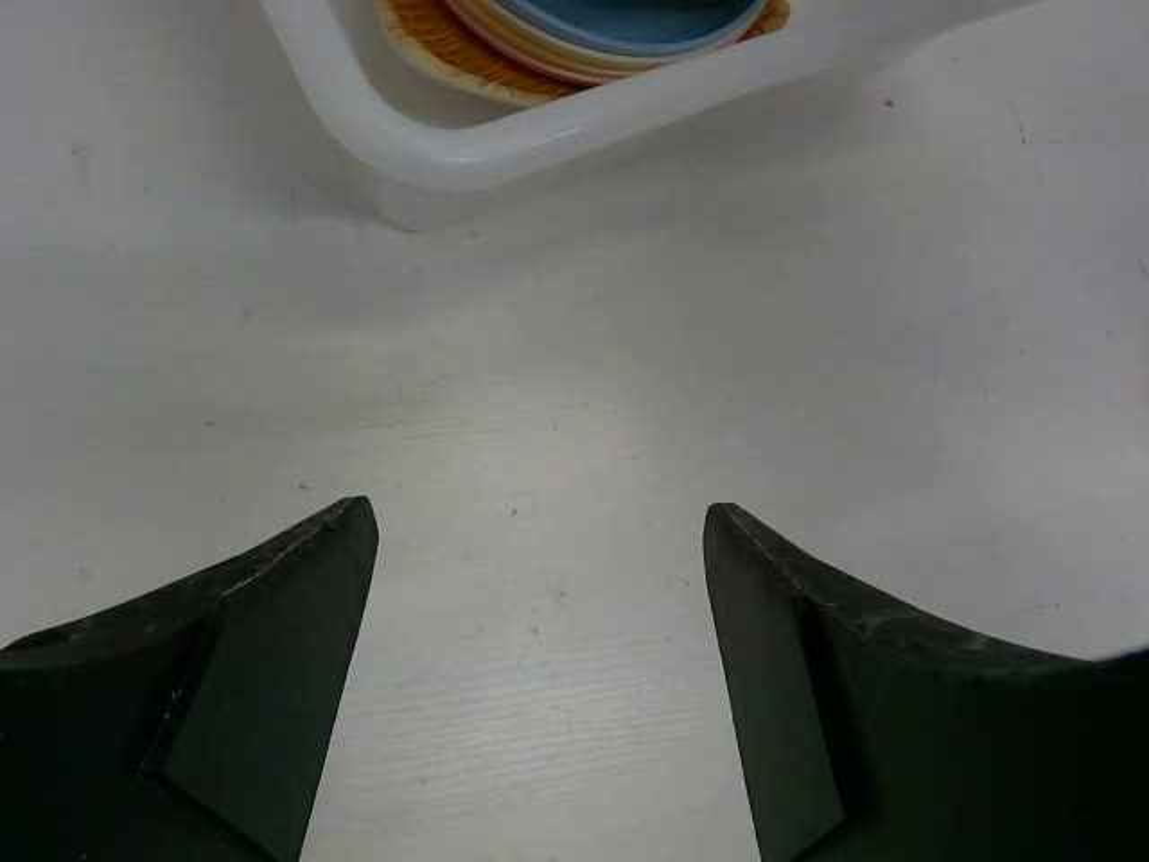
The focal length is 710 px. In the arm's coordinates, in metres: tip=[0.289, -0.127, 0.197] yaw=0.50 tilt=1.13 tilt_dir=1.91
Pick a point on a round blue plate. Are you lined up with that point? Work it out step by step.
Round blue plate: pixel (632, 27)
Going straight down, the gripper lands at: (420, 558)
Offset right in the picture ≈ 0.071 m
Offset up in the picture ≈ 0.230 m
Picture right, in the arm's axes = (cos(yaw), sin(yaw)) = (cos(0.50), sin(0.50)) = (0.878, 0.479)
Picture up, in the arm's axes = (-sin(yaw), cos(yaw)) = (-0.479, 0.878)
Move = offset right × picture right + offset up × picture up = 0.071 × (0.878, 0.479) + 0.230 × (-0.479, 0.878) = (-0.048, 0.236) m
Goal = tip + move = (0.289, -0.127) + (-0.048, 0.236) = (0.241, 0.109) m
Distance to move = √((-0.048)² + 0.236²) = 0.241 m
Lined up (within 0.02 m)? 0.241 ≥ 0.02, so no
